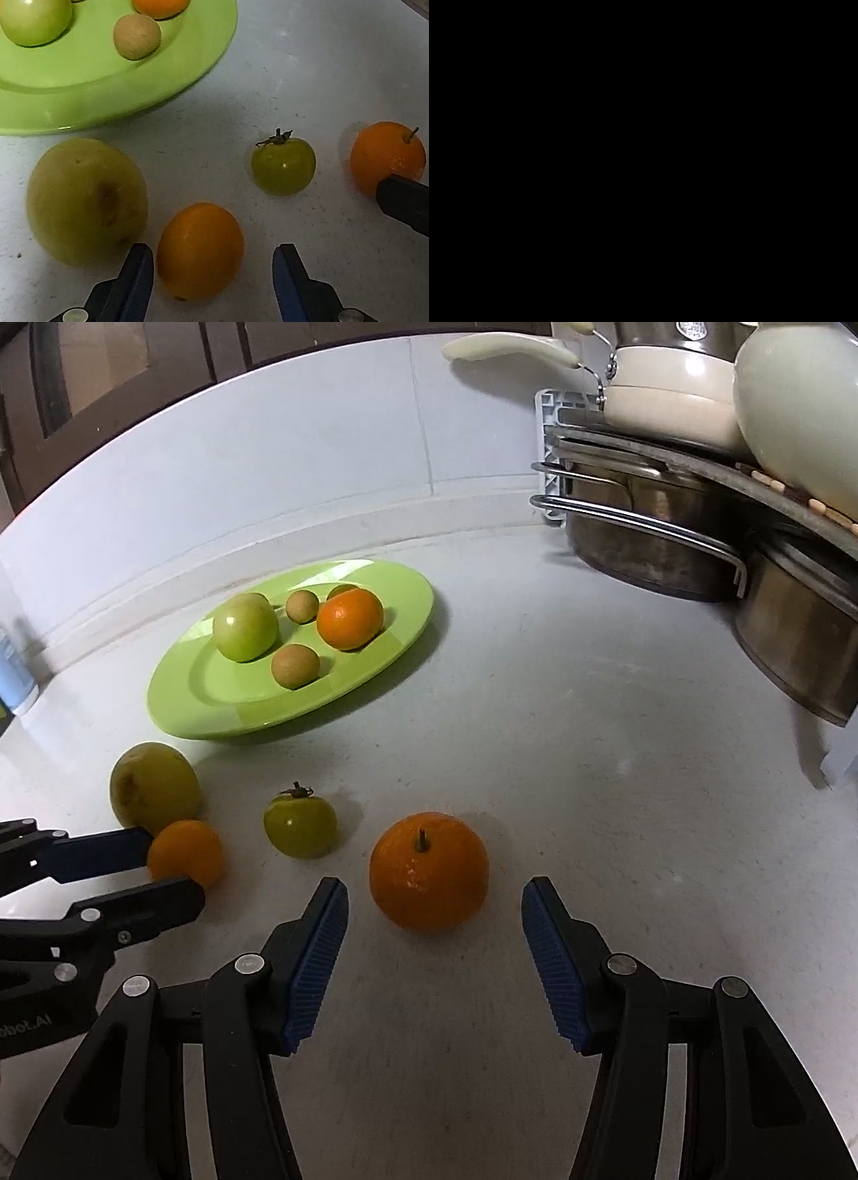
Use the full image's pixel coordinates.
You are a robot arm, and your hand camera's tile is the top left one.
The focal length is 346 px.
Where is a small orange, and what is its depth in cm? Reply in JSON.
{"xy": [199, 251], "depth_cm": 11.7}
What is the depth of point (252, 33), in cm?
23.1
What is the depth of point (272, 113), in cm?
19.2
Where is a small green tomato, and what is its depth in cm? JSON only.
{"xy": [282, 166], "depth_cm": 14.7}
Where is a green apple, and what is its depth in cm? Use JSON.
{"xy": [34, 16], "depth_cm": 17.1}
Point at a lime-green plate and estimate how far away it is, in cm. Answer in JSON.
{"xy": [19, 109], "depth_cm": 15.5}
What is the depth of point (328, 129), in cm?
19.2
